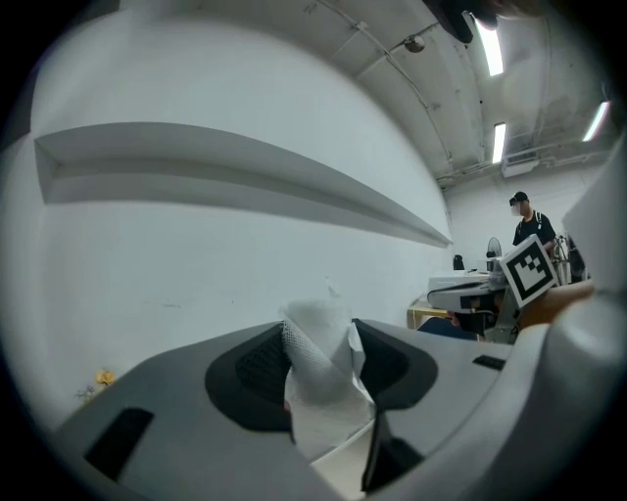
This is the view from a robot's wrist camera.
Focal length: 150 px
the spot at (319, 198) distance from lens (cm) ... 64.4
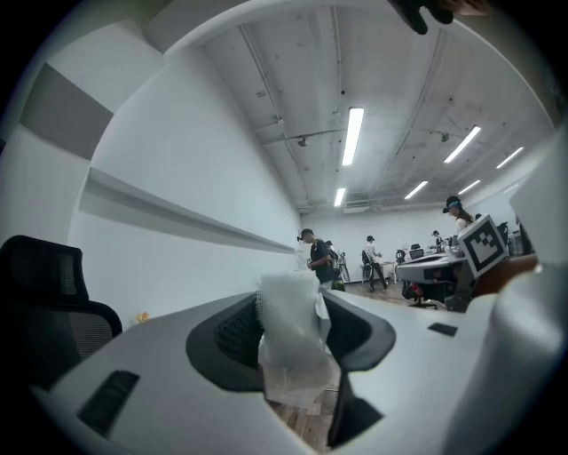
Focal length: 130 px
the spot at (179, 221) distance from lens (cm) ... 79.4
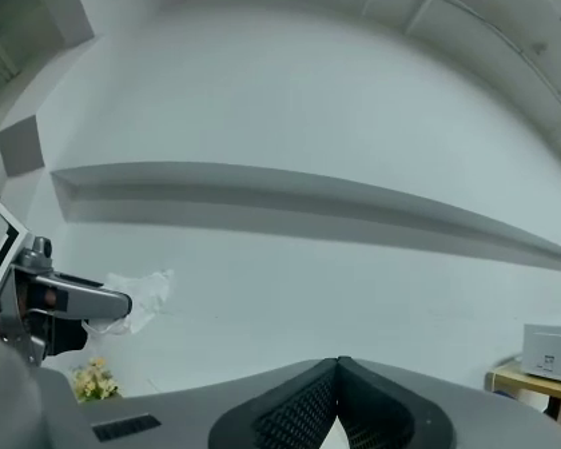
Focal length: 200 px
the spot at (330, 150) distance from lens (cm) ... 62.5
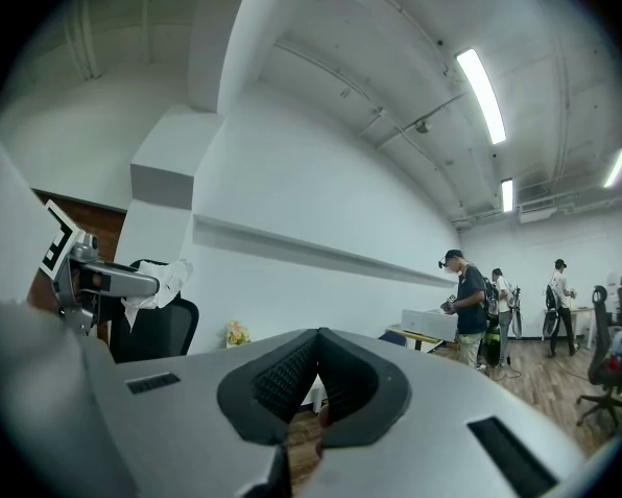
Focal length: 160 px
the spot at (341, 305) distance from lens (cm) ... 137.3
